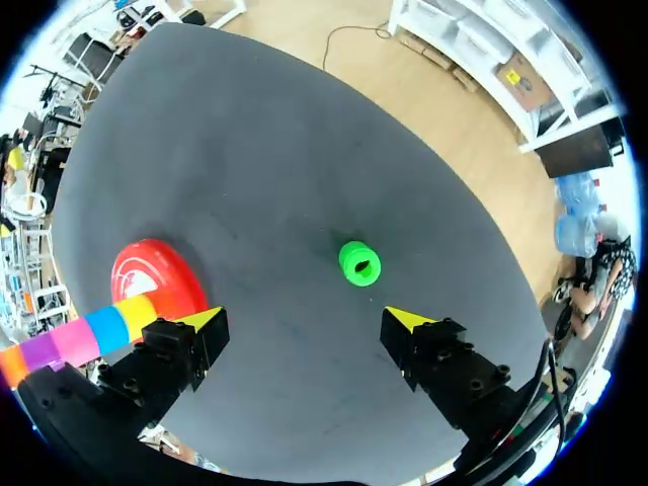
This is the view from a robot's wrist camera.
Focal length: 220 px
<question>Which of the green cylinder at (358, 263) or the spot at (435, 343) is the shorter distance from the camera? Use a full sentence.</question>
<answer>Comparing the green cylinder at (358, 263) and the spot at (435, 343), the smaller distance from the camera belongs to the spot at (435, 343).</answer>
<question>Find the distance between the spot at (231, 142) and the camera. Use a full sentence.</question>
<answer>The estimated depth of the spot at (231, 142) from the camera is 7.5 inches.</answer>
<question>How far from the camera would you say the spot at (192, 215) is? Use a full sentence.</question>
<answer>In camera coordinates, the spot at (192, 215) has a depth of 7.8 inches.</answer>
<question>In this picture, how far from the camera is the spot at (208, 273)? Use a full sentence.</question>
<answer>Measured from the camera, the spot at (208, 273) is 7.8 inches away.</answer>
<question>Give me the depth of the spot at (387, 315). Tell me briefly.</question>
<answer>The depth of the spot at (387, 315) is 4.0 inches.</answer>
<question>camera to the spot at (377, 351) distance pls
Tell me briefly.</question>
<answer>The spot at (377, 351) sits 7.2 inches from the camera.</answer>
